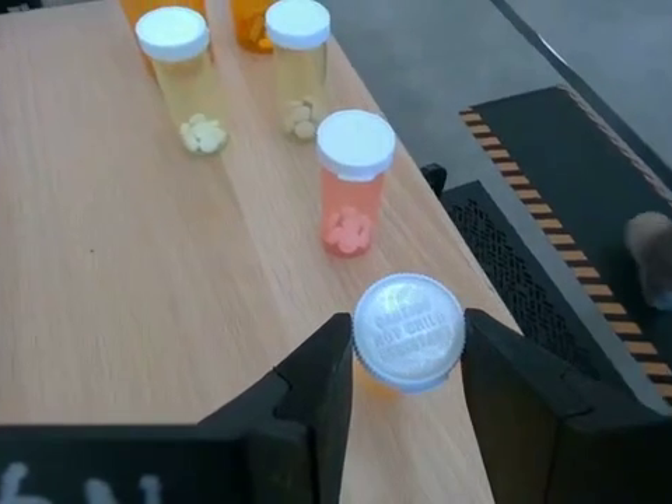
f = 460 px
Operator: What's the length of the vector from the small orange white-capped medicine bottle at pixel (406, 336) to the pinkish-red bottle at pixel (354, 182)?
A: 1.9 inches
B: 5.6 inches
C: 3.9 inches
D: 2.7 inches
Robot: D
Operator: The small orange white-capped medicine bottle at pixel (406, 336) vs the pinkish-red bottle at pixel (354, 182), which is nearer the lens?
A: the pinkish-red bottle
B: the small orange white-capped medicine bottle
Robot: B
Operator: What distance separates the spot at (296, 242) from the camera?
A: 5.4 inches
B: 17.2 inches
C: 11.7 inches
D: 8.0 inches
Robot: D
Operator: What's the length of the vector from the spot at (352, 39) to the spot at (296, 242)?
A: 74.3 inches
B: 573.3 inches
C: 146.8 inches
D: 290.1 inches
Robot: A
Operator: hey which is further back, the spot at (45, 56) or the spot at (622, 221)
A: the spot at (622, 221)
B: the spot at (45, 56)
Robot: A
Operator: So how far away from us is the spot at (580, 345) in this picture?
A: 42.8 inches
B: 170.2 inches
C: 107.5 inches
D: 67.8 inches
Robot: A
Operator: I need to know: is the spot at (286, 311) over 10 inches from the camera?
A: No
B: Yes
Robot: A
